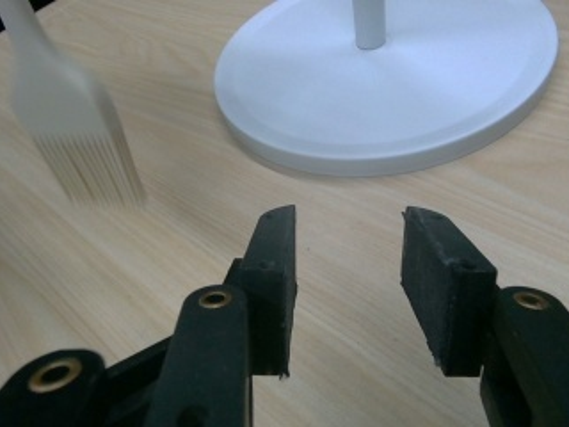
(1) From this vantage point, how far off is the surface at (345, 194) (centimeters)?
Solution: 18.8 centimeters
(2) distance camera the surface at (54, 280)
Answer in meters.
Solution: 0.204 meters
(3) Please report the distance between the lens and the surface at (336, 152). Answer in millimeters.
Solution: 190 millimeters
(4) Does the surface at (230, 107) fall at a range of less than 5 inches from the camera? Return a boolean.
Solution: false
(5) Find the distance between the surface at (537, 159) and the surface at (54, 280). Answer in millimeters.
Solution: 244 millimeters
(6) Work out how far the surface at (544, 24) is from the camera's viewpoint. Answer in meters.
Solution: 0.207 meters
